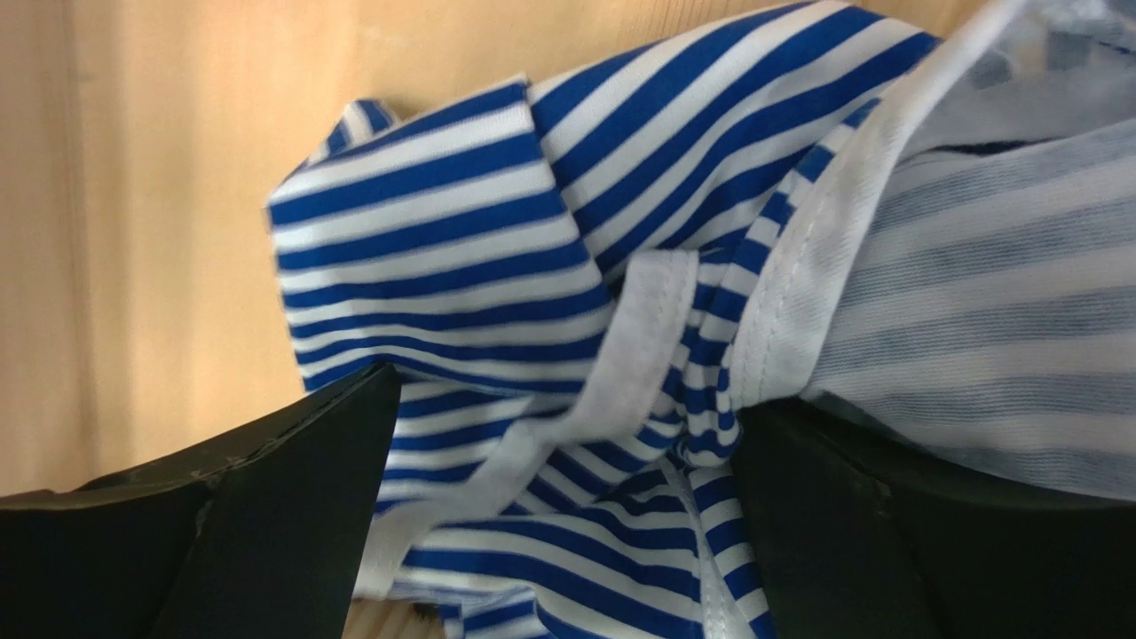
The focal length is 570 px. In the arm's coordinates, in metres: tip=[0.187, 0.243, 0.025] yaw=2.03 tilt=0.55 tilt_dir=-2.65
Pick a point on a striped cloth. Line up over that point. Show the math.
Striped cloth: pixel (546, 240)
Going straight down, the gripper lands at: (558, 383)
Gap right in the image ≈ 0.000 m
Gap up in the image ≈ 0.042 m
Image right, in the arm's axes = (cos(yaw), sin(yaw)) = (cos(2.03), sin(2.03)) = (-0.443, 0.896)
Image up, in the arm's axes = (-sin(yaw), cos(yaw)) = (-0.896, -0.443)
Move = gap right × image right + gap up × image up = 0.000 × (-0.443, 0.896) + 0.042 × (-0.896, -0.443) = (-0.038, -0.019) m
New position = tip + move = (0.187, 0.243) + (-0.038, -0.019) = (0.149, 0.224) m
Distance to move = √((-0.038)² + (-0.019)²) = 0.042 m
Lined up before the move (within 0.02 m)? 0.042 ≥ 0.02, so no
